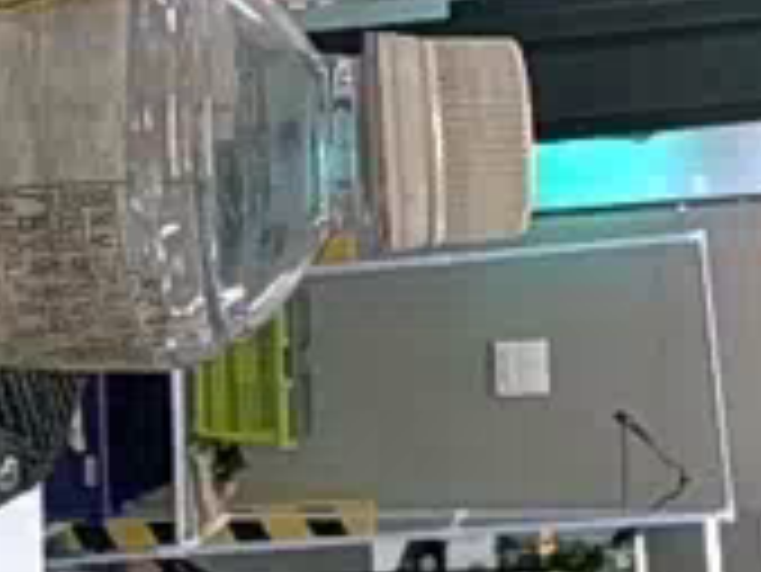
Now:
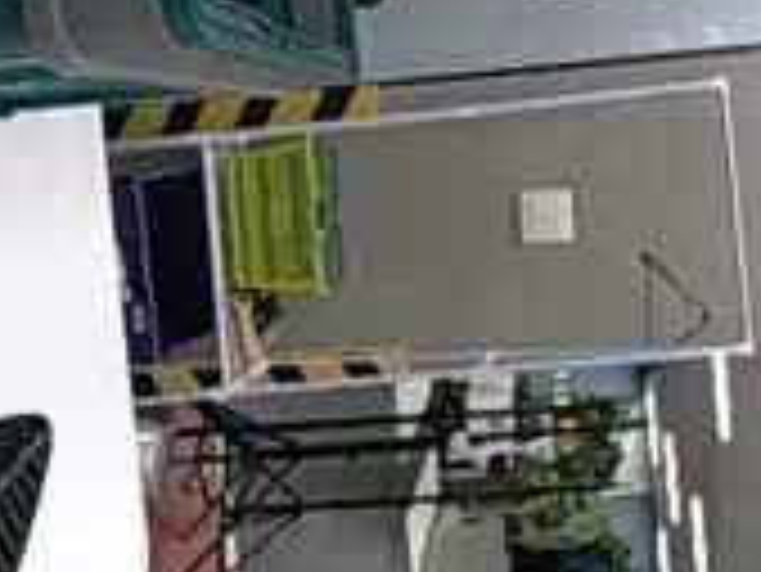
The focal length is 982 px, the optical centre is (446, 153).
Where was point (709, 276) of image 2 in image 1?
[687, 438]
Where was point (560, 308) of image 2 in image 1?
[535, 466]
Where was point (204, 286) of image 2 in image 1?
[165, 434]
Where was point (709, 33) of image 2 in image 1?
[693, 183]
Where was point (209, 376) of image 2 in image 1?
[165, 530]
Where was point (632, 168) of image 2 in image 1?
[610, 321]
